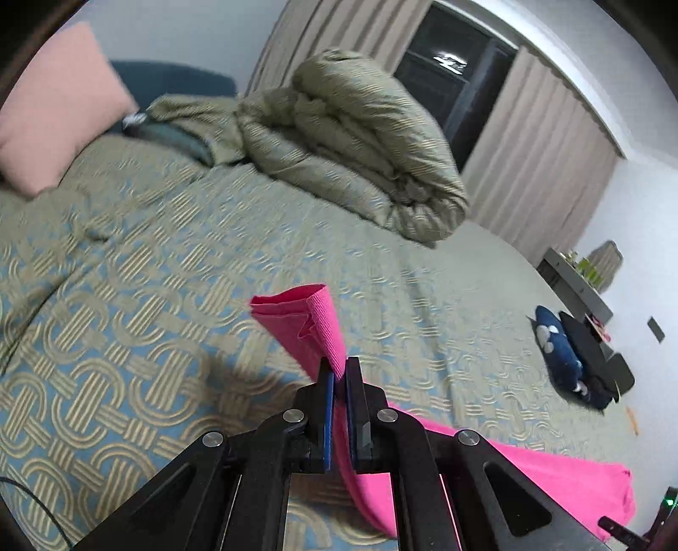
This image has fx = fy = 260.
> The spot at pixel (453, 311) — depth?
about 45.5cm
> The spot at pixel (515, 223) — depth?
about 200.6cm
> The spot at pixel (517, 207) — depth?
about 191.0cm
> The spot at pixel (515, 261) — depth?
about 109.8cm
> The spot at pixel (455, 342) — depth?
about 38.6cm
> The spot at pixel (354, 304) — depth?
about 35.8cm
